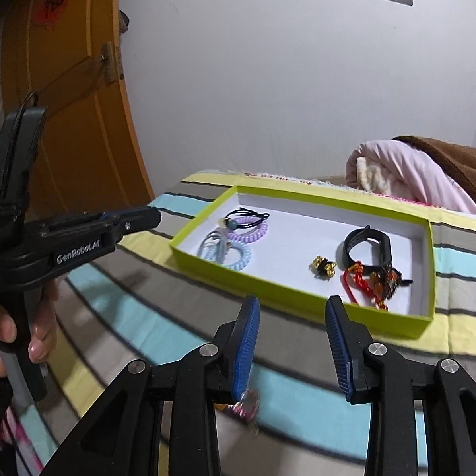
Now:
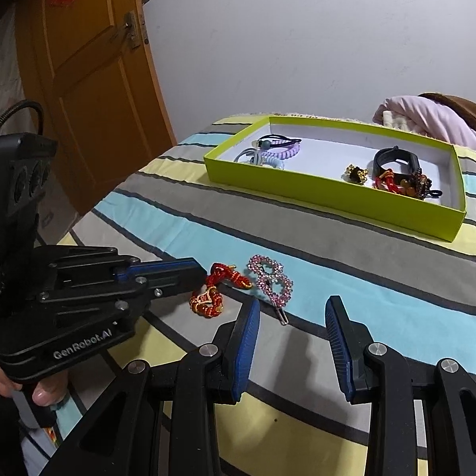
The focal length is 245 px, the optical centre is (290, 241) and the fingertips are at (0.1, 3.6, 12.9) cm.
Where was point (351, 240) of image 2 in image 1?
[316, 349]
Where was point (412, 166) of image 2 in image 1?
[384, 251]
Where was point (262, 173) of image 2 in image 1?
[227, 274]
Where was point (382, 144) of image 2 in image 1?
[353, 220]
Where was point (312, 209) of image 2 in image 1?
[278, 310]
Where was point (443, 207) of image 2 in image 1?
[410, 316]
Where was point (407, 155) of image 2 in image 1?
[379, 235]
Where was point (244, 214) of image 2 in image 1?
[211, 313]
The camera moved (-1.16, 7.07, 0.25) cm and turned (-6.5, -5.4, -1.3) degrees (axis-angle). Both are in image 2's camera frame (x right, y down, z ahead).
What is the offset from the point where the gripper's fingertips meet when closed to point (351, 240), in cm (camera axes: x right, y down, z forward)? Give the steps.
In image 1: (316, 349)
Lens distortion: too large to triangulate
Depth: about 19.8 cm
Right of the camera = (x - centre x) * depth / focal length = (351 - 290) * 19.8 / 245 = 4.9 cm
Down from the camera = (y - centre y) * depth / focal length = (240 - 241) * 19.8 / 245 = -0.1 cm
Offset = (right, down, depth) - fingertips = (4.9, -0.1, 19.8) - (0.1, 3.6, 12.9) = (4.8, -3.7, 6.9) cm
Between the fingers? no
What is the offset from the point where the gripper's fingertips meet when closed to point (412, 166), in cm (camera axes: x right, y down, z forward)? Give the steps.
In image 1: (384, 251)
Lens distortion: too large to triangulate
Depth: about 23.8 cm
Right of the camera: about 13.5 cm
Down from the camera: about -8.4 cm
Offset = (right, down, depth) - fingertips = (13.5, -8.4, 23.8) - (0.1, 3.6, 12.9) = (13.4, -12.0, 10.9) cm
Between the fingers? no
